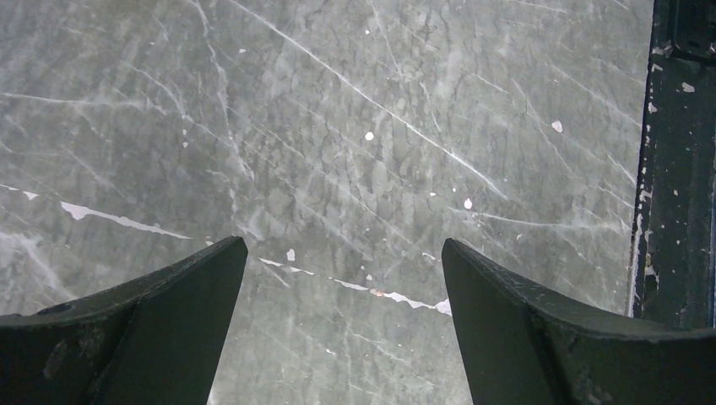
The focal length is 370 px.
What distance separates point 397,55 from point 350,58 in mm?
40

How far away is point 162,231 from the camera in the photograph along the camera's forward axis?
26.9 cm

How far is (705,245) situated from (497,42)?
23.5cm

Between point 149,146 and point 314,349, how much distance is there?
0.200 meters

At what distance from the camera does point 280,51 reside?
1.009 feet

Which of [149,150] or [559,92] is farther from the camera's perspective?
[559,92]

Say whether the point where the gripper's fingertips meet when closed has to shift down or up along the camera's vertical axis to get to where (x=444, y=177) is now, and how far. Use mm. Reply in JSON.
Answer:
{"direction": "up", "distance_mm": 39}

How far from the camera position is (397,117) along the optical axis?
0.982 feet

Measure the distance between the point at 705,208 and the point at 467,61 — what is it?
228 millimetres

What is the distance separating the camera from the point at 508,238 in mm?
281

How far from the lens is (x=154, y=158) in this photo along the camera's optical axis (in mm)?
281

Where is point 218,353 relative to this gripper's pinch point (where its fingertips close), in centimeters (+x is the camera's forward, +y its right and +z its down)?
(-2.4, -4.2, 3.4)

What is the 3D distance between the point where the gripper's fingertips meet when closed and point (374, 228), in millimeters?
130

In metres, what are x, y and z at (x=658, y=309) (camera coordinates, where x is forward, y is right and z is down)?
(0.274, 0.229, 0.079)

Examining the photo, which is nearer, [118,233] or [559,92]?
[118,233]

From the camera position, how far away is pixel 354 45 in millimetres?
312

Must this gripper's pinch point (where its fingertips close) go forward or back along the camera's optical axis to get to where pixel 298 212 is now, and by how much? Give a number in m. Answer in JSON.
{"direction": "forward", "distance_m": 0.128}

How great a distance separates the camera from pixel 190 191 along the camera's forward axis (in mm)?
277

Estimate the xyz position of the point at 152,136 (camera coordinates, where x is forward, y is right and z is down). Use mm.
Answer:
(285, -161, -54)

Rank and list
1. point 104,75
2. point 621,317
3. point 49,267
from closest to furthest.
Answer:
1. point 621,317
2. point 49,267
3. point 104,75

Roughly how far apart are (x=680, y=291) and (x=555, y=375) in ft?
0.991

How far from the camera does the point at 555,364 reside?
0.216 ft

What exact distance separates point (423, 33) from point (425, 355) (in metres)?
0.265

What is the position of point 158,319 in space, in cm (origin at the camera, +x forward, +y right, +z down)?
(8.7, -4.8, 2.7)

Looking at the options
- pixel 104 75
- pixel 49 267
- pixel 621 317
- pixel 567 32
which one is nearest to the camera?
pixel 621 317

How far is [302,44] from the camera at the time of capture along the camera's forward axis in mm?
310

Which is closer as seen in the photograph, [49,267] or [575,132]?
[49,267]
